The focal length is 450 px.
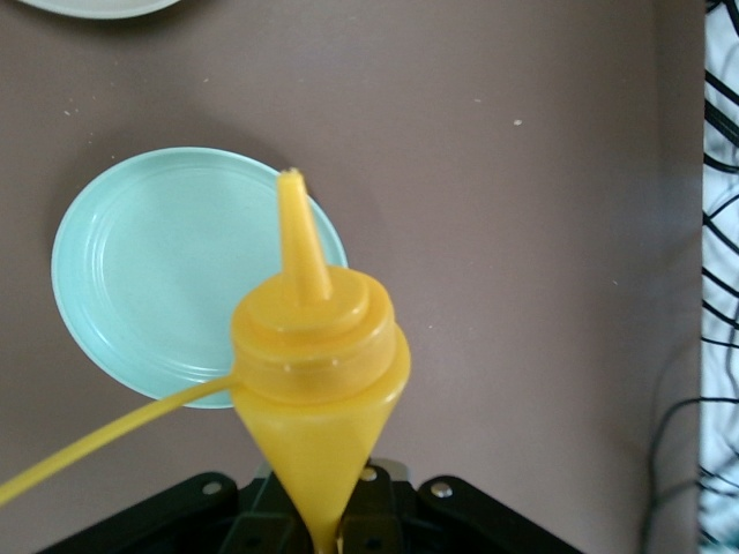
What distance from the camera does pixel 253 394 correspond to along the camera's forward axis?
0.311 ft

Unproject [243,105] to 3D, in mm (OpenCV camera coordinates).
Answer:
(-86, -115, 294)

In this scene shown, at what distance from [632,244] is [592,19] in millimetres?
184

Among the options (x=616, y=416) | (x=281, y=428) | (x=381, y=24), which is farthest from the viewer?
(x=616, y=416)

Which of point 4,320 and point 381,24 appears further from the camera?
point 4,320

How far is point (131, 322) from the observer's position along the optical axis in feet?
1.085

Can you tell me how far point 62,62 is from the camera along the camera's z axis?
0.883 feet

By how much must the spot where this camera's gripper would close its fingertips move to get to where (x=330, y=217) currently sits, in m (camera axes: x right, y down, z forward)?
(-0.020, -0.106, 0.170)

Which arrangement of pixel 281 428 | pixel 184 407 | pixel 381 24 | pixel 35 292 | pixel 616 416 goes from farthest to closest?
pixel 616 416 → pixel 184 407 → pixel 35 292 → pixel 381 24 → pixel 281 428

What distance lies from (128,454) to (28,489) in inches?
3.58

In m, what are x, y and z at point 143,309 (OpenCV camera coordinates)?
(-0.170, 0.023, 0.330)

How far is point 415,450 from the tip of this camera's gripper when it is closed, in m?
0.299

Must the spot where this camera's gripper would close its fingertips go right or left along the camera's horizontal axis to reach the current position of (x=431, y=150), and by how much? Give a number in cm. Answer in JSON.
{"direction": "right", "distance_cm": 5.4}

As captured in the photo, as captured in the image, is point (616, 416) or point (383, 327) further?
point (616, 416)

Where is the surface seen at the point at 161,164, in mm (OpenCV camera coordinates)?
(-133, -72, 280)

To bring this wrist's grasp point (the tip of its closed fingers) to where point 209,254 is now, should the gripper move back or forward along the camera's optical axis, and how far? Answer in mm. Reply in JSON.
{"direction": "forward", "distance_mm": 159}

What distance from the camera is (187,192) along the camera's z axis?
0.982 ft

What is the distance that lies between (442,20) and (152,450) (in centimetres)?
41.2

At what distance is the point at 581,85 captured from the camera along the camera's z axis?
32.6cm

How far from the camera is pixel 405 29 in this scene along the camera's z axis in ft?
0.963

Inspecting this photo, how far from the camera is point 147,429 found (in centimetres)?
37.9

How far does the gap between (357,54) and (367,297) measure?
0.813 ft

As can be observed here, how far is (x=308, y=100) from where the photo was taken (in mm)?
300

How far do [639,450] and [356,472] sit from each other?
0.509 metres

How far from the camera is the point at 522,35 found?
1.006 feet

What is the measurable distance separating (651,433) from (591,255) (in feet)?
0.799

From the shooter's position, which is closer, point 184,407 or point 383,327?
point 383,327
